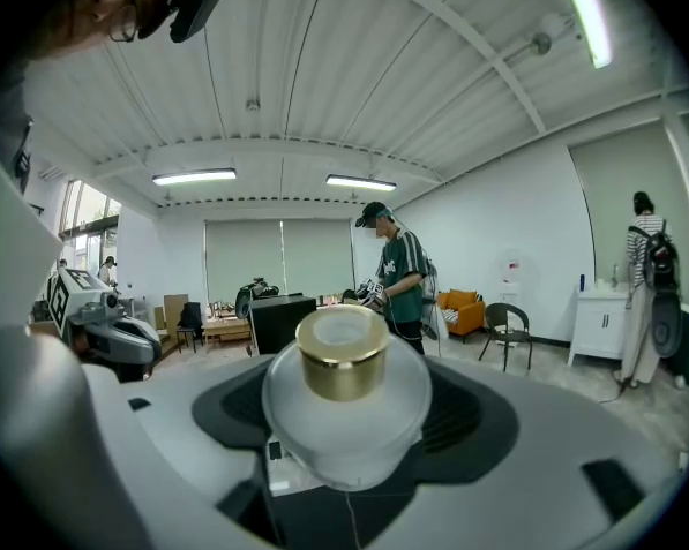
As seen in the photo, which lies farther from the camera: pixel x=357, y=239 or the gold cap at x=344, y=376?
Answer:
pixel x=357, y=239
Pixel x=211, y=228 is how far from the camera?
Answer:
about 326 cm
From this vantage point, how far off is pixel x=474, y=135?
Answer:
about 159 cm
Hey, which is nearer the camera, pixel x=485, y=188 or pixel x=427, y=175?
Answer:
pixel x=485, y=188
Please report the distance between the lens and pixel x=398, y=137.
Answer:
about 184 cm
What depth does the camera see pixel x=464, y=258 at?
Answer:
about 264 cm
